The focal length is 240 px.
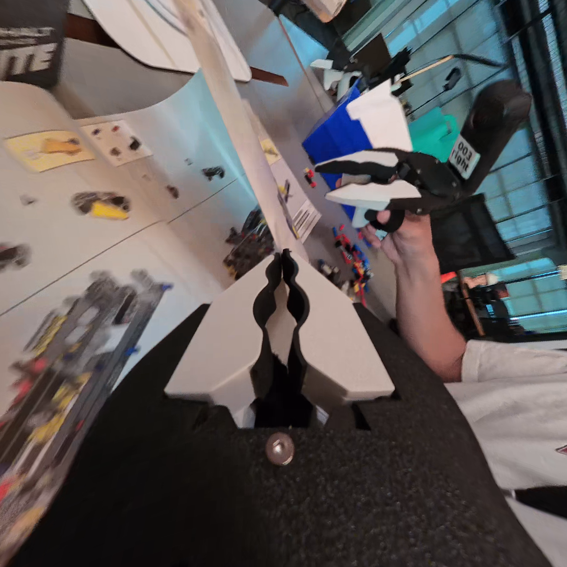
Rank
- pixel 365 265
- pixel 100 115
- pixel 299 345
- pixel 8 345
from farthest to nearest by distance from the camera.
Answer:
1. pixel 365 265
2. pixel 100 115
3. pixel 8 345
4. pixel 299 345

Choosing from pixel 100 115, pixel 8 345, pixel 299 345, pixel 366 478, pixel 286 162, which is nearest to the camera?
pixel 366 478

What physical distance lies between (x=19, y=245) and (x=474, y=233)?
1.57 m

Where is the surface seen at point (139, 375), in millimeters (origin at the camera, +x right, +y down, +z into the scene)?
(-41, 26, 68)

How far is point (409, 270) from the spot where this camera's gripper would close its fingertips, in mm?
286

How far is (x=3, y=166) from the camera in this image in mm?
103

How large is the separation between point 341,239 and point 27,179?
0.40 meters

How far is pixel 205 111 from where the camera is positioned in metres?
0.26

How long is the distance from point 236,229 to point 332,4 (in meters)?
0.27

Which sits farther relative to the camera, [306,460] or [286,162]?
[286,162]

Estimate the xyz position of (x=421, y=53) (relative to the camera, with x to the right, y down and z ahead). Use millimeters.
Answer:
(2891, -4810, 4971)

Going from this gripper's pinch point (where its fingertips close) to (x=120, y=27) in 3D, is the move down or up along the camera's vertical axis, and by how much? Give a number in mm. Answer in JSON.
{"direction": "up", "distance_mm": 206}

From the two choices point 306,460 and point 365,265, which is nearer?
point 306,460

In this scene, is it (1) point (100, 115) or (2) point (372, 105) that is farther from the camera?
(2) point (372, 105)

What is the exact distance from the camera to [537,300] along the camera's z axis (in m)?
4.84

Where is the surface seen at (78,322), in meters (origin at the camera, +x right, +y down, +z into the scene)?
(-0.100, 0.019, 0.116)

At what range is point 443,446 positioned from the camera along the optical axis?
54 mm

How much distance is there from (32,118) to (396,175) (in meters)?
0.31

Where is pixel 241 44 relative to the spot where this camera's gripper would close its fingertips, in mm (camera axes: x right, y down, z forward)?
(-65, -358, 218)

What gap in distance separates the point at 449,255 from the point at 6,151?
1478mm

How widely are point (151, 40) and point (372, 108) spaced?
0.43 metres

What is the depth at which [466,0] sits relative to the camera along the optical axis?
176.92 inches

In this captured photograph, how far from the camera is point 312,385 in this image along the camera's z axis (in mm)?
71

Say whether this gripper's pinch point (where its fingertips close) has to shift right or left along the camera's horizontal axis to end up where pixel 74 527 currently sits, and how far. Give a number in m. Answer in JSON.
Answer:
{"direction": "left", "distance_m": 0.036}

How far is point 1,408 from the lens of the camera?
0.10 metres

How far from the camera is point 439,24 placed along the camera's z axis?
15.538ft

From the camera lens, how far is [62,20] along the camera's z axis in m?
0.12
